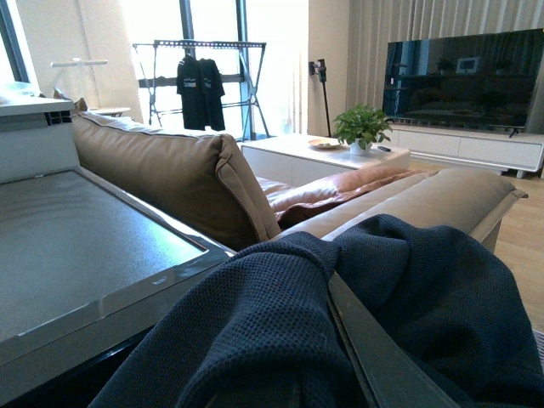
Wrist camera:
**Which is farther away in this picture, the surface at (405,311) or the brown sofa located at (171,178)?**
The farther one is the brown sofa located at (171,178).

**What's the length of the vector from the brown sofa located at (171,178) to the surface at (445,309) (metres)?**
It's about 0.630 metres.

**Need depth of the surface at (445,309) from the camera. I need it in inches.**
Looks like 4.1 inches.

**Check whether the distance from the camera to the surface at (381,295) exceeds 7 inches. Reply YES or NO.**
NO

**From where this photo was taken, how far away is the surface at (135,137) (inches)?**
It's 32.3 inches away.

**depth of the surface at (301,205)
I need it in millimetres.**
1091 millimetres from the camera.

